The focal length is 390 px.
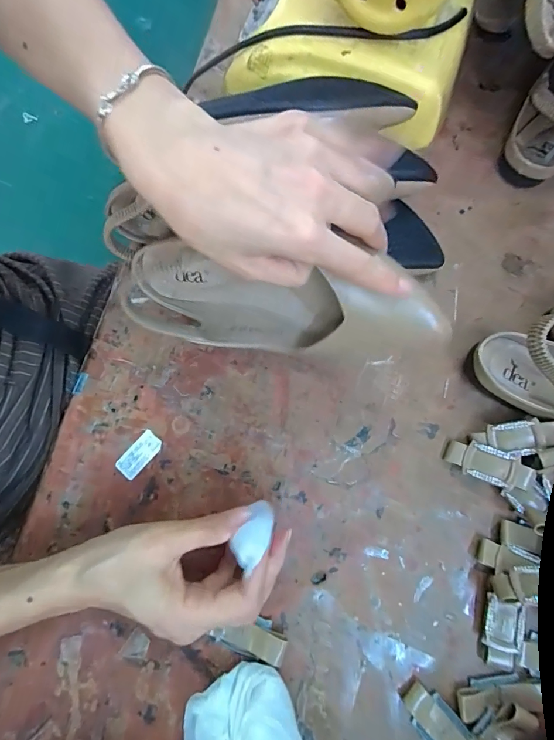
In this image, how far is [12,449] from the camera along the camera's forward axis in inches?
13.57

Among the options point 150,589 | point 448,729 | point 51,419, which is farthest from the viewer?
point 51,419

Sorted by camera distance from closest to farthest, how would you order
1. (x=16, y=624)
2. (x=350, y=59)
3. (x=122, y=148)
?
(x=122, y=148)
(x=16, y=624)
(x=350, y=59)

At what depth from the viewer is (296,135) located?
0.186 metres

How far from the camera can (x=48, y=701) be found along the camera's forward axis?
0.293 m

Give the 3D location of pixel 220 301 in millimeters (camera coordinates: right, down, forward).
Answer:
(-47, -57, 321)

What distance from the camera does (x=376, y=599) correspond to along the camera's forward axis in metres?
0.310

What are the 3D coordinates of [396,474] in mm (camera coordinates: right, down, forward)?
(102, 89, 329)

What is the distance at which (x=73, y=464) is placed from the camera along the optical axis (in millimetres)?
325

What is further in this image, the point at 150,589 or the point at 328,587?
the point at 328,587

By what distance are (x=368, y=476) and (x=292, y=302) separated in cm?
16.0

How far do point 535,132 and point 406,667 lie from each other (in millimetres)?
499

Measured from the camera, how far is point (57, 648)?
0.298m

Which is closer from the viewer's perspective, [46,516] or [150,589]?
[150,589]

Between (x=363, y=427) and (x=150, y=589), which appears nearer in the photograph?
(x=150, y=589)

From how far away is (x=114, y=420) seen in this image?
333 mm

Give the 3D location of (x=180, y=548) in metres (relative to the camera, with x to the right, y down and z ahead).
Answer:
(-0.061, 0.112, 0.244)

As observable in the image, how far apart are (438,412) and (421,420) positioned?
1.7 centimetres

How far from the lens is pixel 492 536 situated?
0.315 metres

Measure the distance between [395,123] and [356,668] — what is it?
16.79 inches

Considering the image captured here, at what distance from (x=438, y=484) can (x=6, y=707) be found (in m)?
0.374

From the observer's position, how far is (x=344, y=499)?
32.4 centimetres

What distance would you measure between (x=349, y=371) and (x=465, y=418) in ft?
0.361
